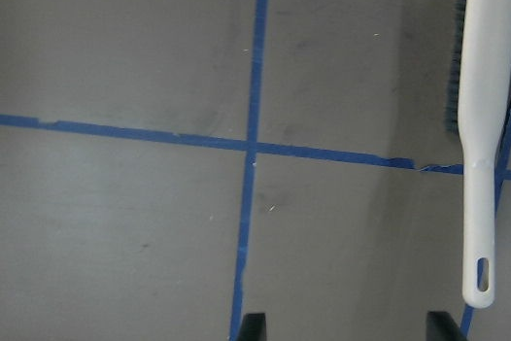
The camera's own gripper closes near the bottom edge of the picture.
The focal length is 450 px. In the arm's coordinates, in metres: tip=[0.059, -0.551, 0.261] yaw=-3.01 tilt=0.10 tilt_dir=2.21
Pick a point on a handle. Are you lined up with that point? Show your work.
Handle: pixel (478, 289)
Spot straight below the gripper: (314, 183)
Offset right in the image ~ 0.131 m
Offset up in the image ~ -0.079 m
Image right, in the arm's axes = (cos(yaw), sin(yaw)) = (cos(-3.01), sin(-3.01)) = (-0.991, -0.131)
Image up, in the arm's axes = (-sin(yaw), cos(yaw)) = (0.131, -0.991)
Move = offset right * image right + offset up * image up = 0.131 * (-0.991, -0.131) + (-0.079) * (0.131, -0.991) = (-0.140, 0.061) m
Goal = tip + move = (0.059, -0.551) + (-0.140, 0.061) = (-0.081, -0.490) m
Distance to move = sqrt((-0.140)**2 + 0.061**2) = 0.153 m
Lined up (within 0.02 m)? 0.153 >= 0.02, so no
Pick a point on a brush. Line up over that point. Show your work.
Brush: pixel (478, 89)
Spot straight below the gripper: (314, 183)
Offset right in the image ~ 0.130 m
Offset up in the image ~ 0.084 m
Image right, in the arm's axes = (cos(yaw), sin(yaw)) = (cos(-3.01), sin(-3.01)) = (-0.991, -0.131)
Image up, in the arm's axes = (-sin(yaw), cos(yaw)) = (0.131, -0.991)
Move = offset right * image right + offset up * image up = 0.130 * (-0.991, -0.131) + 0.084 * (0.131, -0.991) = (-0.118, -0.100) m
Goal = tip + move = (0.059, -0.551) + (-0.118, -0.100) = (-0.059, -0.651) m
Distance to move = sqrt((-0.118)**2 + (-0.100)**2) = 0.155 m
Lined up already (within 0.02 m)? 0.155 >= 0.02, so no
